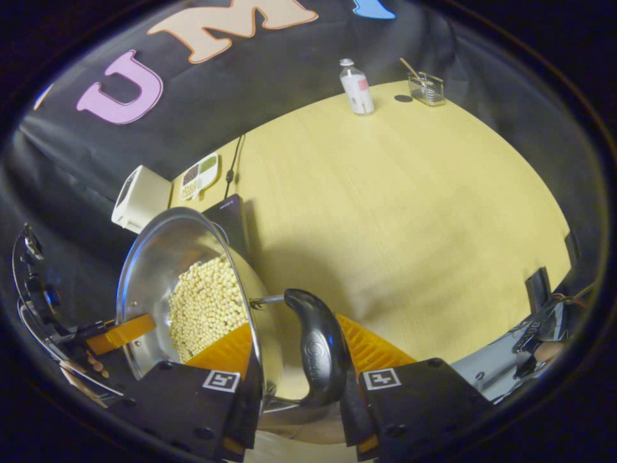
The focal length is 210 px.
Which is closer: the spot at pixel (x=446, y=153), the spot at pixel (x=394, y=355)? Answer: the spot at pixel (x=394, y=355)
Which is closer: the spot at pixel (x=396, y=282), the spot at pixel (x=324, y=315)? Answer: the spot at pixel (x=324, y=315)
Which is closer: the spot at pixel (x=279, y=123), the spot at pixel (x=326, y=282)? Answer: the spot at pixel (x=326, y=282)
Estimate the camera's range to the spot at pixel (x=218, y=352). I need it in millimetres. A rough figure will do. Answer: 85 millimetres
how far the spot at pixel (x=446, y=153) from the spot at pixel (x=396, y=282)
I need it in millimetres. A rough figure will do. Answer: 324 millimetres
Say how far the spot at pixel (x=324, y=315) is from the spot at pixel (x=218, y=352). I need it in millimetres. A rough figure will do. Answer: 64 millimetres
